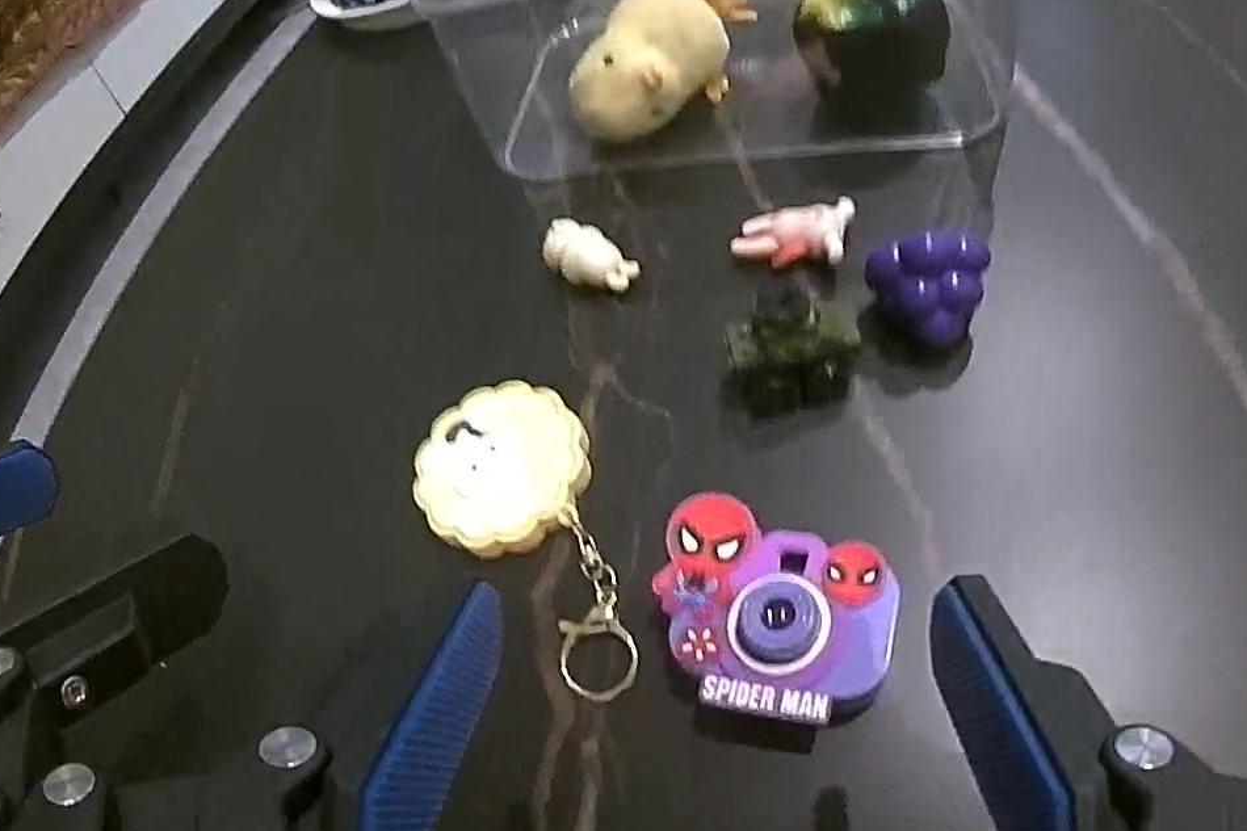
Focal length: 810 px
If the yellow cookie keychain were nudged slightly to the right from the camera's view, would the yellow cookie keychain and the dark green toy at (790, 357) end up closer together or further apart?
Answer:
Closer together
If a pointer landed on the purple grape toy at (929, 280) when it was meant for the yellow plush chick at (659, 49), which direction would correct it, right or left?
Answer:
Left
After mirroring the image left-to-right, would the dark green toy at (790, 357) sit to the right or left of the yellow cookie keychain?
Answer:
Left
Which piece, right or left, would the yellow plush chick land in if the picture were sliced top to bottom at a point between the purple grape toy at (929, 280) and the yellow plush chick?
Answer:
Left
